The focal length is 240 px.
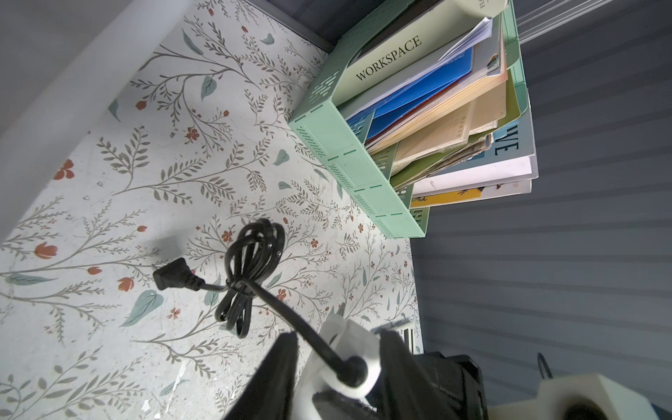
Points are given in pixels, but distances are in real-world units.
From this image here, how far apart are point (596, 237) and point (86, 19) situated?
2.546 ft

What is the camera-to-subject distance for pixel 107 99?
0.398 ft

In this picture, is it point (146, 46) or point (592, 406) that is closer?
point (592, 406)

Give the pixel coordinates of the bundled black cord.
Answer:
(251, 262)

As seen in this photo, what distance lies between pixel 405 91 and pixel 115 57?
306 millimetres

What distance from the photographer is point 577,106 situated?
45.5 centimetres

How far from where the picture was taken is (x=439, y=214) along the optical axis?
63.8 centimetres

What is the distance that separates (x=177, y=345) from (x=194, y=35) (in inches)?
12.40

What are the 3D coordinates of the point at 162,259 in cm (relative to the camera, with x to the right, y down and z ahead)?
(-16.7, 4.5, 22.8)

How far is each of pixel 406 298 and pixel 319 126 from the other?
1.420 ft

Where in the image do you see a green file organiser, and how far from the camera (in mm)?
(338, 152), 371 mm

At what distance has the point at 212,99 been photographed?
0.915ft

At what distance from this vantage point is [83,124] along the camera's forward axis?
0.373ft

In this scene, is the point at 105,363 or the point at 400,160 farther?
the point at 400,160

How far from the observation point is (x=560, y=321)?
0.481m

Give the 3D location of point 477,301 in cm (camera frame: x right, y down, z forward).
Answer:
(35.1, 21.2, 58.1)

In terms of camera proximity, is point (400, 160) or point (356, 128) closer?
point (356, 128)

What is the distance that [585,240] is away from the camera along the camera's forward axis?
453 millimetres

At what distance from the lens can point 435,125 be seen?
373 millimetres
